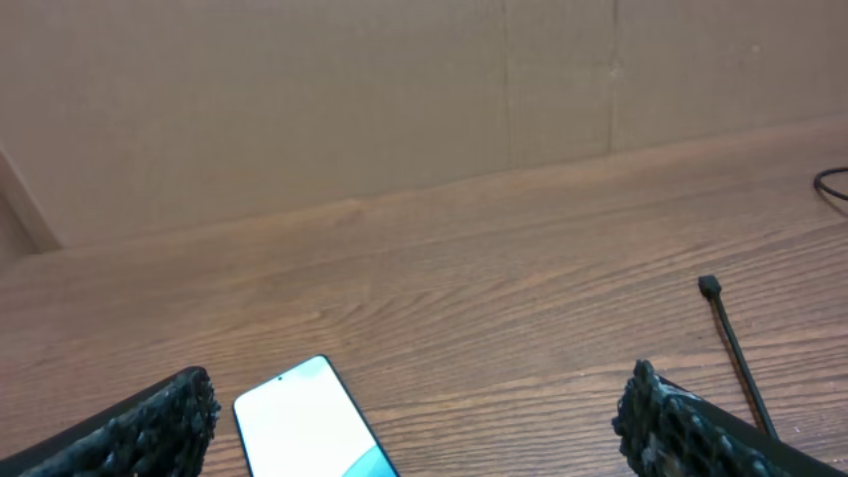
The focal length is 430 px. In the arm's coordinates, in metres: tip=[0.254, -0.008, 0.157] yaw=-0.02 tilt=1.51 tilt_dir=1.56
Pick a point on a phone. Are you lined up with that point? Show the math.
Phone: at (308, 436)
Spot straight below the gripper: below the picture
Offset right in the picture ~ -0.098 m
Offset up in the picture ~ 0.112 m
Picture right, in the arm's axes = (cos(yaw), sin(yaw)) = (cos(-0.02), sin(-0.02)) = (1.000, -0.020)
Picture up, in the arm's axes = (-sin(yaw), cos(yaw)) = (0.020, 1.000)
Move = offset right * picture right + offset up * picture up = -0.098 * (1.000, -0.020) + 0.112 * (0.020, 1.000) = (-0.096, 0.114) m
Goal = tip + move = (0.254, -0.008) + (-0.096, 0.114) = (0.158, 0.106) m
Length of the move = sqrt((-0.096)**2 + 0.114**2) = 0.149 m
Lined up (within 0.02 m)? 0.149 >= 0.02, so no
